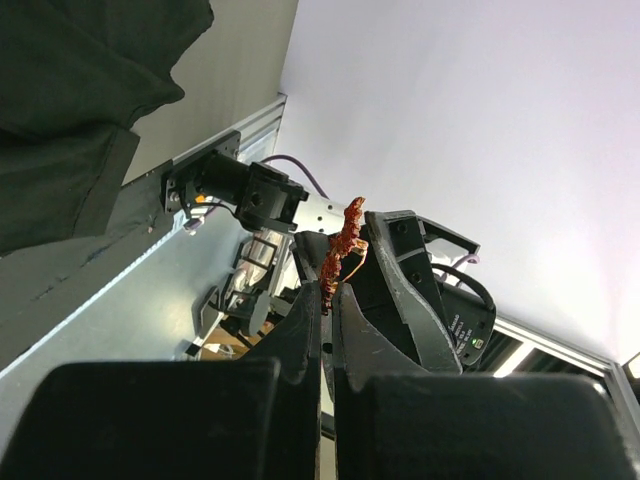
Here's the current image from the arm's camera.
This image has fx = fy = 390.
(1) What forward distance along the tool axis separates the fingertips from the fabric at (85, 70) (millimeters)?
Solution: Looks like 210 millimetres.
(2) Tell me the sideways distance I'd have to cover to line up with the fabric. In millimeters, please.
Solution: Best guess: 188 millimetres to the left.
